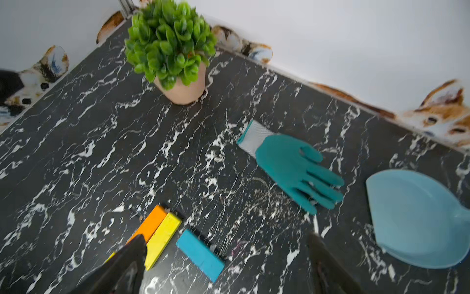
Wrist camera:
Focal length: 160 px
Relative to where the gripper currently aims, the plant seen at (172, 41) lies 4 inches to the left and 4 inches up.
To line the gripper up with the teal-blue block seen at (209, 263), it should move 1 inch to the left and 8 inches down.
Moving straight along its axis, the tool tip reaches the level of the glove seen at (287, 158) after 9 inches.
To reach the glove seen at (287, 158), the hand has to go right.
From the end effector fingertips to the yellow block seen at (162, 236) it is 10 inches.
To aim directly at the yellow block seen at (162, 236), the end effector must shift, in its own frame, down.
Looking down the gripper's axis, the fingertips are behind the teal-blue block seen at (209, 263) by 4 inches.
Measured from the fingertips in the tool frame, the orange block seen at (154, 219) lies 6 inches to the left, 7 inches down and 6 inches forward.
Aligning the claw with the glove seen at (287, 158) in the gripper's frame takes 5 inches to the right and 3 inches down.
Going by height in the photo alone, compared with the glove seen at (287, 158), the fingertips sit lower.
